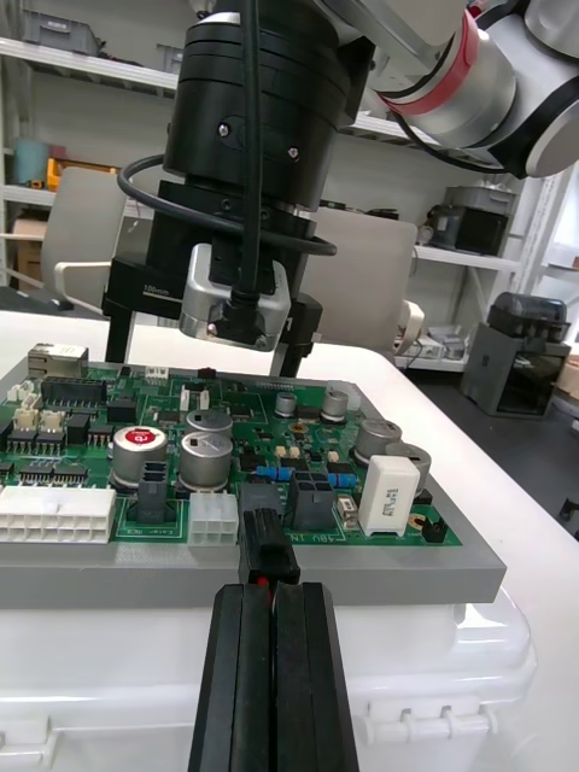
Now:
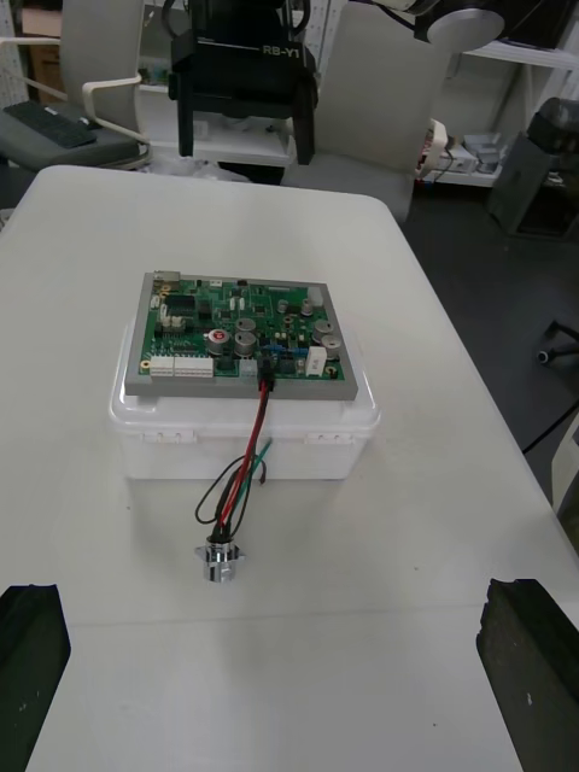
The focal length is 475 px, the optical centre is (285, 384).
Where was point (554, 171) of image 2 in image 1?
[521, 354]
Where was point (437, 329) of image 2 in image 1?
[495, 487]
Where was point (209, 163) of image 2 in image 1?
hidden
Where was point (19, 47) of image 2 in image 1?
[6, 243]
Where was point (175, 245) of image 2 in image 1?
hidden
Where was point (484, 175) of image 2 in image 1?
[453, 361]
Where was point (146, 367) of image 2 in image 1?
out of view
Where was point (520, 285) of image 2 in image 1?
[515, 462]
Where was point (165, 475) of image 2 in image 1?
out of view
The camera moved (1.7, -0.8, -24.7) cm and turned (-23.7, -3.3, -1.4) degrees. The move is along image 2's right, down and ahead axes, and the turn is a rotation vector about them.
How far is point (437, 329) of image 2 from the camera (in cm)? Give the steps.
Same point in image 1: (495, 487)
Lens distortion: small
Corrected for the turn = (495, 487) rotated by (23.7, 3.3, 1.4) degrees = (527, 293)
Parallax in x = 527 - 437 = 90 px
Pixels from centre = 527 - 285 = 242 px
Depth = (focal length · move right - pixels from centre · move ahead) / parallax = (475 · 1.7 - 242 · (-24.7)) / 90 = (807.5 - (-5977.4)) / 90 = 6784.9 / 90 = 75.4 cm
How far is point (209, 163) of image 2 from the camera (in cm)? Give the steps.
Same point in image 1: hidden, so can't triangulate
Depth by eye ≈ 237.8 cm
